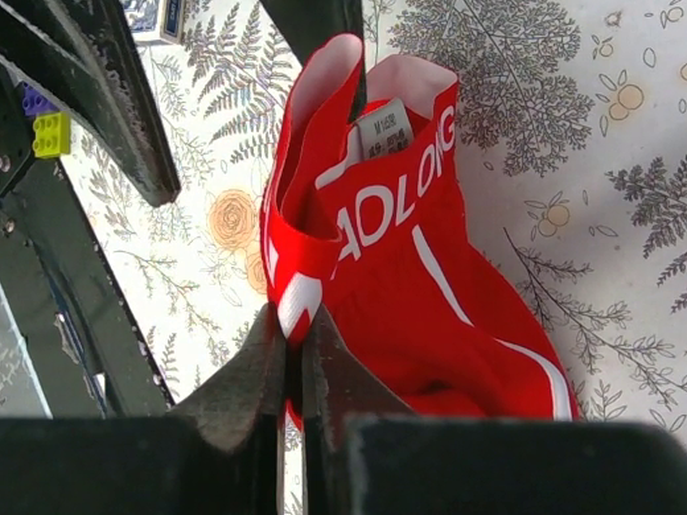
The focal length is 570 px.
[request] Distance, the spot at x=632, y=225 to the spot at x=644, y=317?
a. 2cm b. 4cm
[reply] b
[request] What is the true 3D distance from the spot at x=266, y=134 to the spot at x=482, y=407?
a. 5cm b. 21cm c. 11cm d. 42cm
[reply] b
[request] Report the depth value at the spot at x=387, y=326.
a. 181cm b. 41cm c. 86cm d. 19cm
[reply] d
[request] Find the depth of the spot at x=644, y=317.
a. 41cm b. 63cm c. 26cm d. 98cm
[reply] c
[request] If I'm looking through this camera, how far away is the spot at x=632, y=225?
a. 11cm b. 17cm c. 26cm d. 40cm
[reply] c
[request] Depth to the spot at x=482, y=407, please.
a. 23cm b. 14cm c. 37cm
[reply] a
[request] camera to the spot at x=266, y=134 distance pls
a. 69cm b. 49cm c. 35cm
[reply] c
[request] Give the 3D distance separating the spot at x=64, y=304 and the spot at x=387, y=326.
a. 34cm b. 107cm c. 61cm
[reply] a
